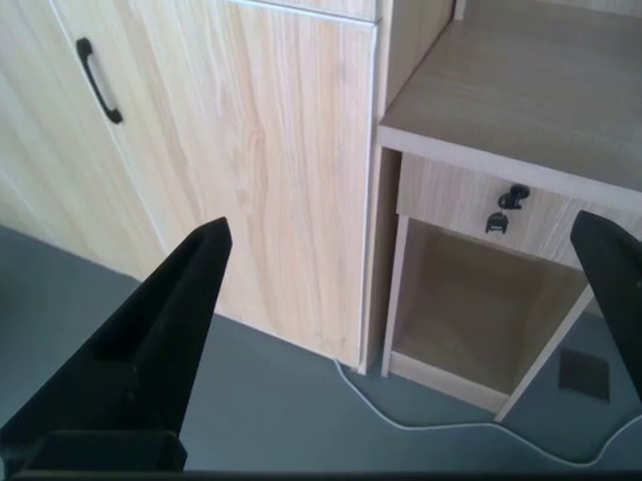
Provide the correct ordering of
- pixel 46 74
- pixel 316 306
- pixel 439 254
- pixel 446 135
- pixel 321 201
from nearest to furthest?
1. pixel 446 135
2. pixel 321 201
3. pixel 46 74
4. pixel 316 306
5. pixel 439 254

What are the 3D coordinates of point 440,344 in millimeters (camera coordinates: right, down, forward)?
(251, 218, 899)

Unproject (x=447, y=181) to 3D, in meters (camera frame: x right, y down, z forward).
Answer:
(0.148, -0.069, 0.505)

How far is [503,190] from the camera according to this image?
480 millimetres

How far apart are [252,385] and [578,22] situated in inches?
35.75

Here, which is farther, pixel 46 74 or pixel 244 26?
pixel 46 74

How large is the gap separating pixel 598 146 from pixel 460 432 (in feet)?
2.211

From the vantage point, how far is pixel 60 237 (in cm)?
109.1

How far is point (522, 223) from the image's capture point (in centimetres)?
50.2

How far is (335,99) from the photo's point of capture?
1.597ft

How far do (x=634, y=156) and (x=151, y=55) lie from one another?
564 mm

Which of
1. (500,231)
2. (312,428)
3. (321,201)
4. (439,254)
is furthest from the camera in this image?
(439,254)

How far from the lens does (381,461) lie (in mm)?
869

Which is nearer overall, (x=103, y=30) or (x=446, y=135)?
(x=446, y=135)

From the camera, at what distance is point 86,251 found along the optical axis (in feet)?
3.569

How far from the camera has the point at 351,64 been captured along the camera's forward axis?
45.0cm

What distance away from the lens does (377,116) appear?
1.621 ft

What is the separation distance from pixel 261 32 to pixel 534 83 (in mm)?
335

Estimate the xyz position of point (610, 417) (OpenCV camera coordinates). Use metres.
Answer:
(0.626, 0.383, 0.894)

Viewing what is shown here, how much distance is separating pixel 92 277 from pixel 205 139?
0.720 m

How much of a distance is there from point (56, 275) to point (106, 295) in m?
0.154

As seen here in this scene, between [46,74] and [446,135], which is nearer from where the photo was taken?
[446,135]

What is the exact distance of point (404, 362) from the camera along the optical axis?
0.913 m
